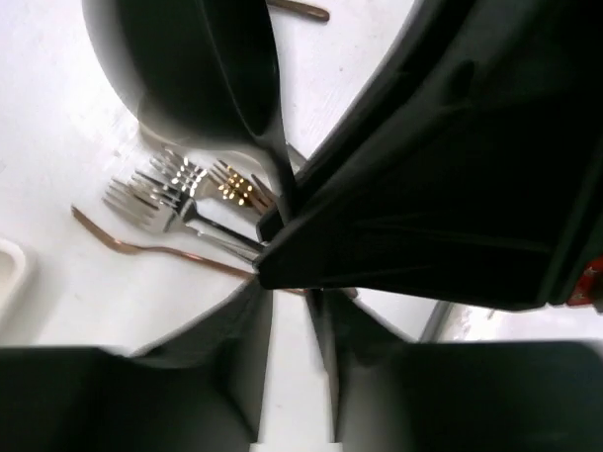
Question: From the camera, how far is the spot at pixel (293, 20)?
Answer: Somewhere near 38.5 cm.

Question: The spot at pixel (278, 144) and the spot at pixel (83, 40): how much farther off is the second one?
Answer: Something like 22.0 cm.

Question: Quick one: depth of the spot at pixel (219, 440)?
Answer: 7.1 cm.

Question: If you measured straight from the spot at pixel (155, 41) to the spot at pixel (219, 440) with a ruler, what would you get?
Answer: It comes to 7.6 cm.

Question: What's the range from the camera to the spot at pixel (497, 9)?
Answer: I'd estimate 6.3 cm.

